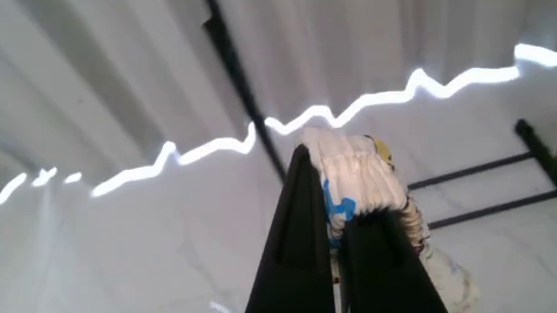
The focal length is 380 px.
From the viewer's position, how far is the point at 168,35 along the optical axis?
1.113m

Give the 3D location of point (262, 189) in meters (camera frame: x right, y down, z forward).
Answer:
(-0.054, 0.112, 1.298)

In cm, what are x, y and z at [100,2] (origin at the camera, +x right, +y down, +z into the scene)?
(-47.5, -41.0, 103.3)

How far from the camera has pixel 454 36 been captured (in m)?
1.191

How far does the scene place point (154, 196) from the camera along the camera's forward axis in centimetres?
138.7

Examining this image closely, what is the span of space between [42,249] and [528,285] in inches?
59.96

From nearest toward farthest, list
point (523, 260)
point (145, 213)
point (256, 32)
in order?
point (523, 260)
point (256, 32)
point (145, 213)

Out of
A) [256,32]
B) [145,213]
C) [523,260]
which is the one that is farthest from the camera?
[145,213]

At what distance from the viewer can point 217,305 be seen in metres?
1.095

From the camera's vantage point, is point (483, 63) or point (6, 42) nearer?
point (6, 42)

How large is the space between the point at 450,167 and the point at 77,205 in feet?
4.343

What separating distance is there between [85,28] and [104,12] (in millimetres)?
87

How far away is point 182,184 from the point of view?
138.7 cm

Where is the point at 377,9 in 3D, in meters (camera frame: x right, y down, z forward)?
(0.294, -0.436, 1.130)

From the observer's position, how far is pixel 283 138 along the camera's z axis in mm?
1398

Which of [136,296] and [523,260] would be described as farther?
[136,296]

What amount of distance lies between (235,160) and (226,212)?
0.215 meters

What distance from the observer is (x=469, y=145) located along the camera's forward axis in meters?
1.192

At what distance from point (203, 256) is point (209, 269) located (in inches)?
1.99

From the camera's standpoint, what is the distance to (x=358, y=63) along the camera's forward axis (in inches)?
50.12

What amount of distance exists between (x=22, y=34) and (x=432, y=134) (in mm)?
1241

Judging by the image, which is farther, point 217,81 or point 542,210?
point 217,81

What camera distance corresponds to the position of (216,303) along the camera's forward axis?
43.34 inches
